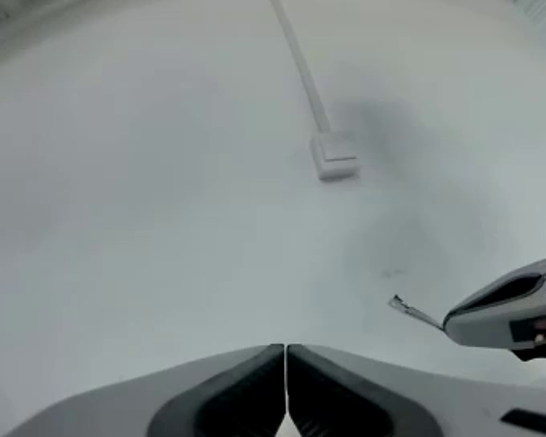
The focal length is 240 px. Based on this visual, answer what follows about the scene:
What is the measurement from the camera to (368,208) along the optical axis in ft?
1.567

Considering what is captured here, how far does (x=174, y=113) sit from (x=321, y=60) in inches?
15.52

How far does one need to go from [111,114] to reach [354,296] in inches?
26.96

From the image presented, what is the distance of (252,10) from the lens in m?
0.613

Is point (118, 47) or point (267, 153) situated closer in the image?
point (267, 153)

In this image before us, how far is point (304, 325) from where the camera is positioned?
0.421 m

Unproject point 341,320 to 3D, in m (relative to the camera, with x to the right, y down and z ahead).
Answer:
(0.129, 0.193, 0.425)

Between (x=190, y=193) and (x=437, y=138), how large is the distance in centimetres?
60.3

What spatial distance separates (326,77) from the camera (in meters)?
0.553

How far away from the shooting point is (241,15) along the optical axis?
1.984 ft

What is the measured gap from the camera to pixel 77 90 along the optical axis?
528 mm

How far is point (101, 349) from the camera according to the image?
1.284 ft

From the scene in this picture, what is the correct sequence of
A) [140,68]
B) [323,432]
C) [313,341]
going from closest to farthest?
[323,432]
[313,341]
[140,68]

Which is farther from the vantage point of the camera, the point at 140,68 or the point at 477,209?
the point at 140,68

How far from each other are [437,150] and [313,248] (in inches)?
15.98

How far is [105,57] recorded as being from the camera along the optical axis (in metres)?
0.558

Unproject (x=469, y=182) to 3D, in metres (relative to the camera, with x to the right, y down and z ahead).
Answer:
(0.493, -0.097, 0.505)

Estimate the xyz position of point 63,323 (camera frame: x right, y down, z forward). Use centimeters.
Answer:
(-44.7, 21.6, 39.7)

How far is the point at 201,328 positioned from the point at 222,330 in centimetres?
3.9

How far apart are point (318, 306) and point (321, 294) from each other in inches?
0.87

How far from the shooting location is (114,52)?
0.562 m

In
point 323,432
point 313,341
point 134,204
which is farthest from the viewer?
point 134,204

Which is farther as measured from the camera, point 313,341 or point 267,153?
point 267,153
